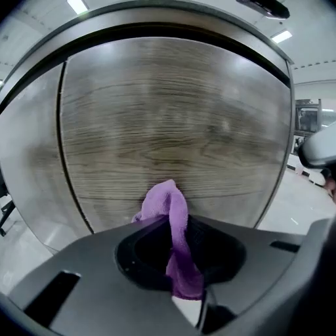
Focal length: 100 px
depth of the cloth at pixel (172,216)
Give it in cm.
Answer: 9 cm.
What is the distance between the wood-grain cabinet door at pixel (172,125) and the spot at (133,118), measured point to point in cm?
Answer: Roughly 4 cm in a straight line.
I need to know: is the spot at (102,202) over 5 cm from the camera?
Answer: Yes.
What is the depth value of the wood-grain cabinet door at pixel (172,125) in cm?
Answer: It's roughly 10 cm from the lens.
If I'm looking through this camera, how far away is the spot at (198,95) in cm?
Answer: Approximately 9 cm.
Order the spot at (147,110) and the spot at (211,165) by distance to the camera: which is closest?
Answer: the spot at (147,110)
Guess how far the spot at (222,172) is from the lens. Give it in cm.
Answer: 12 cm.
